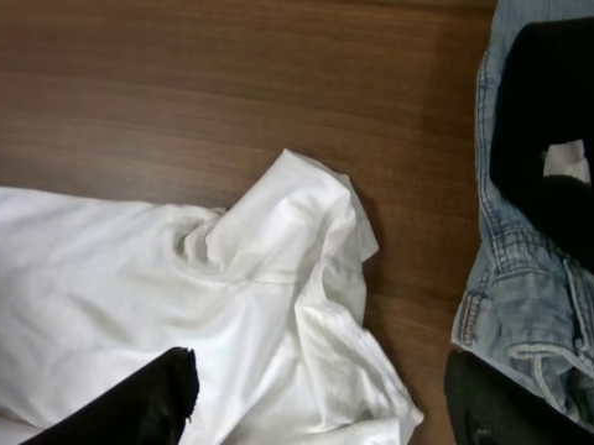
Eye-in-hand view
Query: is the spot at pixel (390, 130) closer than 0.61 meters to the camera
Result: Yes
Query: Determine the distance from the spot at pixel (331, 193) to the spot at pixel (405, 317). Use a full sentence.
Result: Taking depth into account, the spot at pixel (331, 193) and the spot at pixel (405, 317) are 0.104 meters apart.
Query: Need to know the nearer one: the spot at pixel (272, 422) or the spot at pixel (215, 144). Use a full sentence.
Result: Comparing the spot at pixel (272, 422) with the spot at pixel (215, 144), the nearer to the camera is the spot at pixel (272, 422).
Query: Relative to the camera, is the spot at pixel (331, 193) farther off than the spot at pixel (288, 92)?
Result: No
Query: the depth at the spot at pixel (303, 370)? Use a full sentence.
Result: Measured from the camera, the spot at pixel (303, 370) is 0.294 meters away.
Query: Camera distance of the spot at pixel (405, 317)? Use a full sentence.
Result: From the viewpoint of this photo, the spot at pixel (405, 317) is 0.285 meters away.
